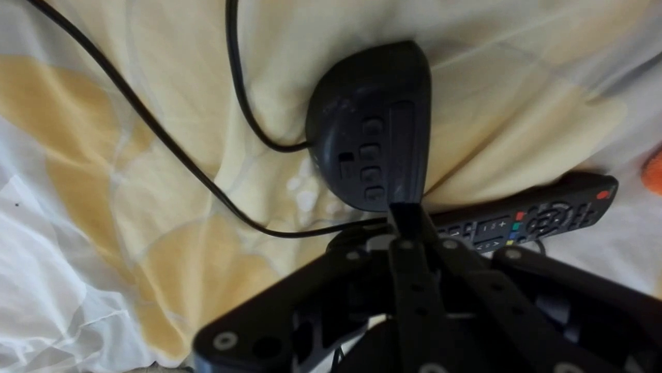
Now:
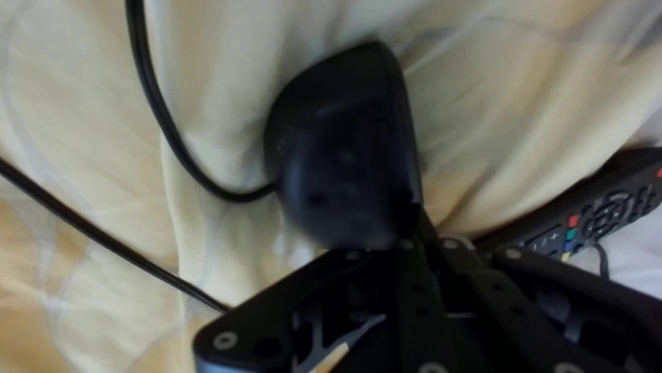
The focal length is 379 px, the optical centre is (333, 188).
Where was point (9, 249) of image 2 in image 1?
[98, 130]
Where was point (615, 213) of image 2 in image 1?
[556, 219]
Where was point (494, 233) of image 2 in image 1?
[457, 210]
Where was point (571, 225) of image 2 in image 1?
[517, 218]
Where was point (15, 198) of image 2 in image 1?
[113, 93]
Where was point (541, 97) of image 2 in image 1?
[520, 114]
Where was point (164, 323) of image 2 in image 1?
[192, 214]
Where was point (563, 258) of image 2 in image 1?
[507, 243]
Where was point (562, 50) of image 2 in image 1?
[545, 82]
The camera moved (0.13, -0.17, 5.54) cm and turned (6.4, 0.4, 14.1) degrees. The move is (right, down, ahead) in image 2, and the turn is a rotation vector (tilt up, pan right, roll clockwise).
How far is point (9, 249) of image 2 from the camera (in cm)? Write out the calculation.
Same point in image 1: (98, 130)
Lens distortion: small
Without the rotation = (98, 130) rotated by (-6.4, -0.4, -14.1) degrees = (93, 231)
Shift in x = 93 − 9 = 84 px
Pixels from centre = 93 − 333 = -240 px
Depth = (focal length × move right − pixels from centre × move ahead) ÷ shift = (379 × 0.13 − (-240) × 5.54) ÷ 84 = (49.27 − (-1329.6)) ÷ 84 = 1378.87 ÷ 84 = 16.4 cm
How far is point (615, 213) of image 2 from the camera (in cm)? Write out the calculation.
Same point in image 1: (556, 219)
Lens distortion: small
Without the rotation = (556, 219) rotated by (-6.4, -0.4, -14.1) degrees = (560, 206)
Shift in x = 560 − 615 = -55 px
Pixels from centre = 560 − 333 = 227 px
Depth = (focal length × move right − pixels from centre × move ahead) ÷ shift = (379 × 0.13 − 227 × 5.54) ÷ (-55) = (49.27 − 1257.58) ÷ (-55) = -1208.31 ÷ (-55) = 22.0 cm
